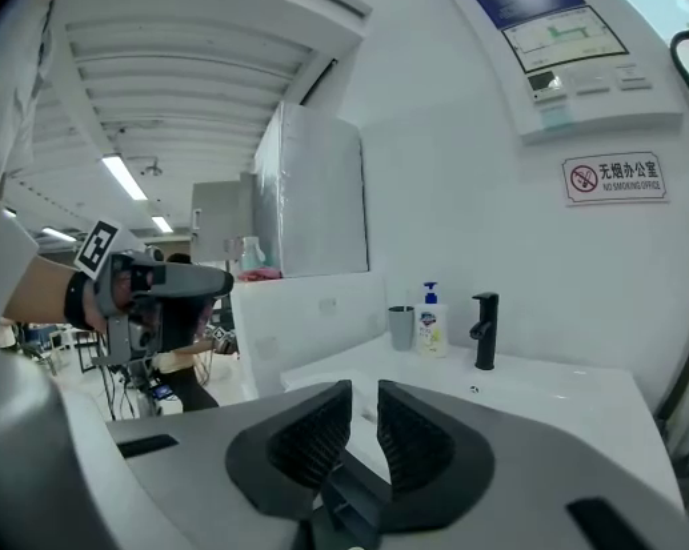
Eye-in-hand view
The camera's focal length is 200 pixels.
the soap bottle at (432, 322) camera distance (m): 0.473
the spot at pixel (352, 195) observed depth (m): 0.795
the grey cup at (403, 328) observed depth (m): 0.535
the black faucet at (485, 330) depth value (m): 0.334
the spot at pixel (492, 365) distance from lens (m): 0.367
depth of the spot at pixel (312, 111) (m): 0.689
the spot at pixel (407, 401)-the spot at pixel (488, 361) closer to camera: spot at pixel (407, 401)
